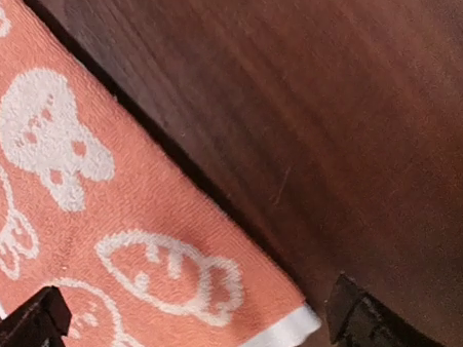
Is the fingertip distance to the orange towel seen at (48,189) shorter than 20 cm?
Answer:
yes
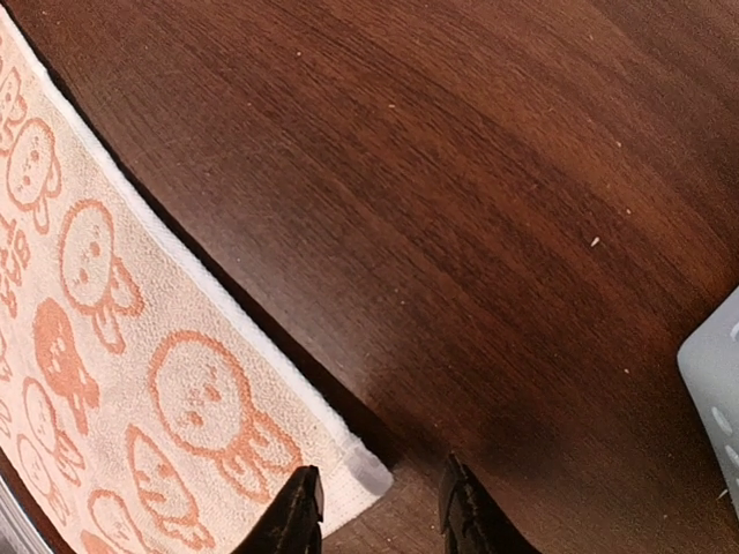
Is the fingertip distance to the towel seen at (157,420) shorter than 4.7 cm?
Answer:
no
